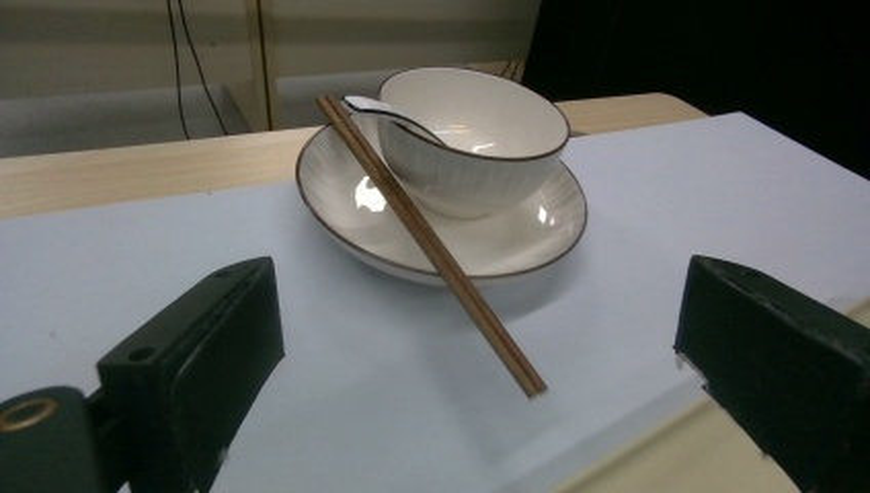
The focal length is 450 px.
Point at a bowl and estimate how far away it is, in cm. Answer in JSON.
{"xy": [503, 130], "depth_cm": 29.0}
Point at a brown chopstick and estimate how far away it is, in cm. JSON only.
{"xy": [458, 282], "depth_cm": 20.0}
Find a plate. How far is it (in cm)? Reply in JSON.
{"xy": [505, 243], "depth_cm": 27.6}
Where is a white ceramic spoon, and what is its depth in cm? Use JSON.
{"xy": [364, 105], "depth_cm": 20.8}
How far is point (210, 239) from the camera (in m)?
0.24
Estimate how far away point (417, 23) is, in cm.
143.0
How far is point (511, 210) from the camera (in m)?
0.30
